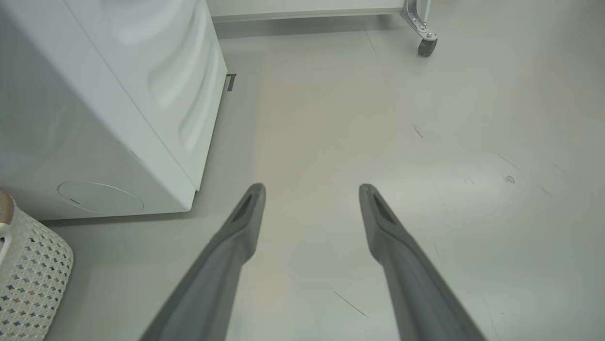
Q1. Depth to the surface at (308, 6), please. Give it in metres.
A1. 0.720 m

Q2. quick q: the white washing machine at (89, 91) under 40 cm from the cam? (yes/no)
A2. Yes

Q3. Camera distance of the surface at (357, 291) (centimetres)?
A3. 34.8 cm

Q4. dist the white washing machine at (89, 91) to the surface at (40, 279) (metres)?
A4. 0.288 m

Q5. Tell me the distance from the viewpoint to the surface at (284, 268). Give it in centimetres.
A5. 36.9 cm

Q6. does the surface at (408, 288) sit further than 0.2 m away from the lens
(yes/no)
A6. No

